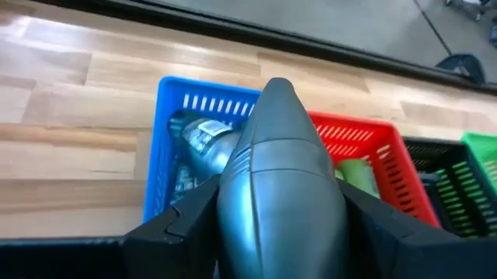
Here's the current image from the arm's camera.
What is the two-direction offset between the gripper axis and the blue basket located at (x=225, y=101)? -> 1.3 in to the left and 0.6 in up
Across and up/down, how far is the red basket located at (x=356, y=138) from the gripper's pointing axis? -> 4.0 in to the right and 1.3 in down
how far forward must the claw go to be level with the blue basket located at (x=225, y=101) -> 4.6 in
